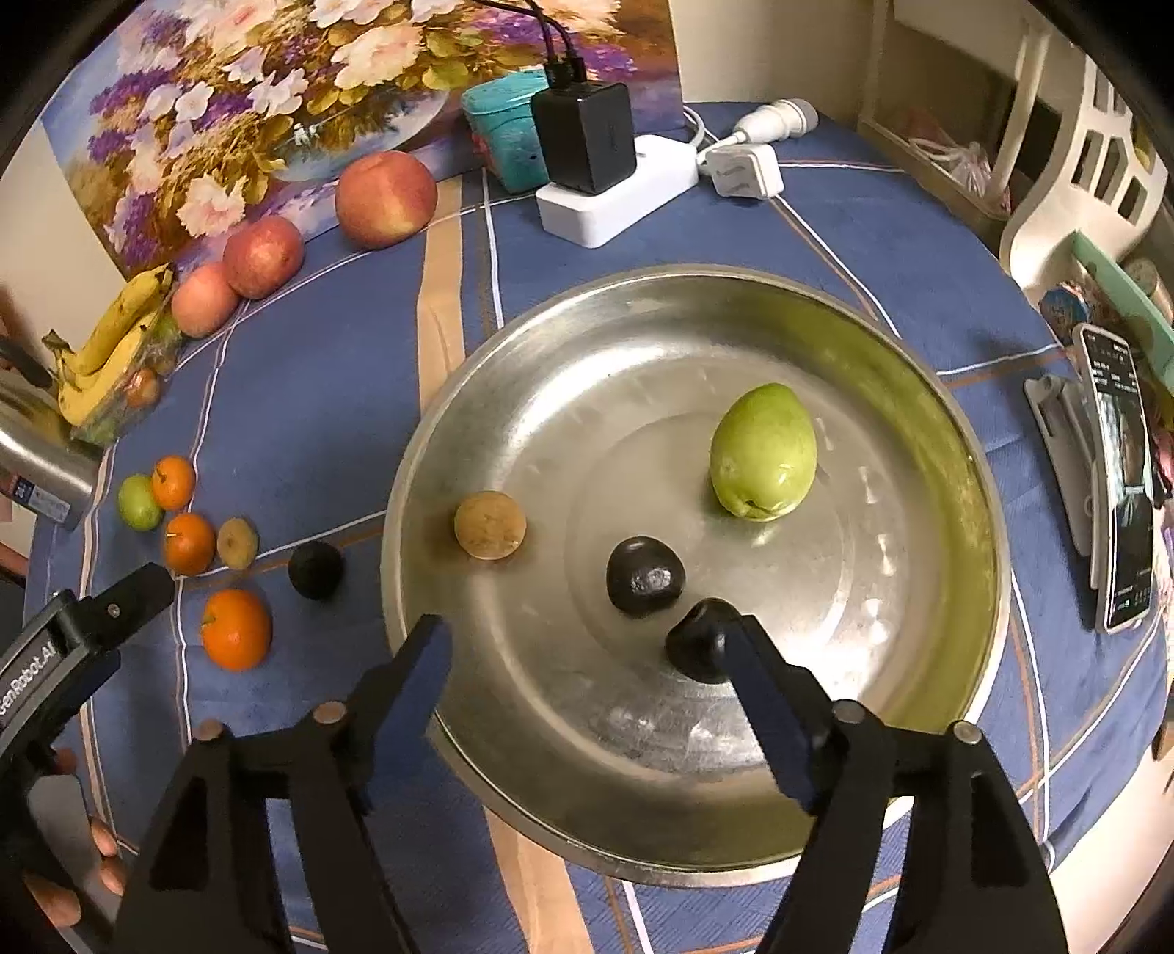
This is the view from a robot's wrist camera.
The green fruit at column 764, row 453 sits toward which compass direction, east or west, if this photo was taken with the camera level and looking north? east
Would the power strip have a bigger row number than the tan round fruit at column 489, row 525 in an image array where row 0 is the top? no
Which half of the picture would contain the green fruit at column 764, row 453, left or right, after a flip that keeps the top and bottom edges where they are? left
